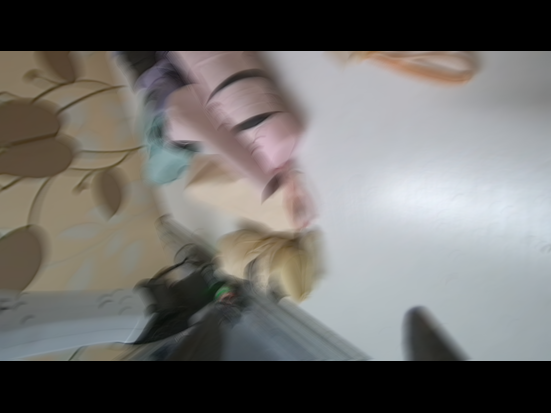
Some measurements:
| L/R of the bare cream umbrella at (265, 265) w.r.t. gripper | Left |
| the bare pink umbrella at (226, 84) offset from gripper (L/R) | Left by 7.5 centimetres |
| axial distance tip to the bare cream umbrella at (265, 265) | 15.8 centimetres |
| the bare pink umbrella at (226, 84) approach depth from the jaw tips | 17.8 centimetres |
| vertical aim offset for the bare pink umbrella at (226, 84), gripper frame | Up by 4.2 centimetres |
